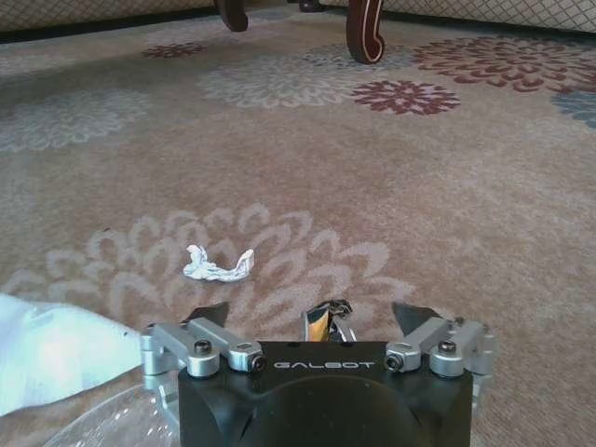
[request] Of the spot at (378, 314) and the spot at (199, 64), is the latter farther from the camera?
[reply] yes
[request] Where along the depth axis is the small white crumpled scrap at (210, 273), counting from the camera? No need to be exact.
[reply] It's about 0.34 metres away.
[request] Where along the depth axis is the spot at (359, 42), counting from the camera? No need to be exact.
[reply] About 0.91 metres.
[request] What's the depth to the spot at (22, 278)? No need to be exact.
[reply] About 0.36 metres from the camera.
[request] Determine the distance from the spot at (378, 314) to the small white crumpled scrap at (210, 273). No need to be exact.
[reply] Around 0.16 metres.
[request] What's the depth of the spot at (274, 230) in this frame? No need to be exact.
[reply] It's 0.41 metres away.
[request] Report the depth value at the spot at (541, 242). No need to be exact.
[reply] Close to 0.38 metres.
